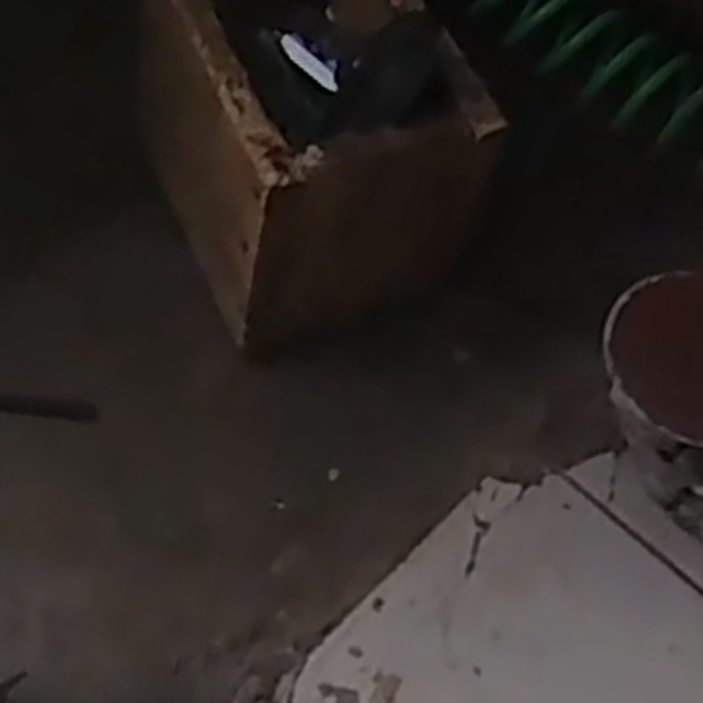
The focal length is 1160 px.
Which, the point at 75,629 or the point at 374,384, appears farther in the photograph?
the point at 374,384

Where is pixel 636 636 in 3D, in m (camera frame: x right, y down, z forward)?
(0.148, 0.148, 0.646)

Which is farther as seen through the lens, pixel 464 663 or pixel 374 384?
pixel 374 384

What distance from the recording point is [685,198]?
684mm

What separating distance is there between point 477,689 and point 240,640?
123mm

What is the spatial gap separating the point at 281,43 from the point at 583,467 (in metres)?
0.301

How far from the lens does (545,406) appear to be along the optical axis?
28.24 inches

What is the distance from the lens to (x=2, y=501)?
636mm

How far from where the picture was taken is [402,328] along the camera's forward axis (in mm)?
737

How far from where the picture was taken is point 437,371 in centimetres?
73.6

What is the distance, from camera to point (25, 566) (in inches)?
24.53

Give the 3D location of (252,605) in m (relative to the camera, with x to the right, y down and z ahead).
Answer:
(-0.054, 0.134, 0.632)

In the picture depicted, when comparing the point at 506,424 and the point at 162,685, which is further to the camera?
the point at 506,424

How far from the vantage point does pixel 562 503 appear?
2.241 ft

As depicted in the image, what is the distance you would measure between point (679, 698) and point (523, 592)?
91 millimetres

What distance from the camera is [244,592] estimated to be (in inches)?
25.03

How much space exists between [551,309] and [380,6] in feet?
0.694

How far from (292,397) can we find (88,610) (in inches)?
6.71

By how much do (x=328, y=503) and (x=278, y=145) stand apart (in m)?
0.211

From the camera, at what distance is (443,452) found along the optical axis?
70.1 cm

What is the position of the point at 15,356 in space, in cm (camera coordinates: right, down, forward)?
(-19.8, 0.3, 67.6)
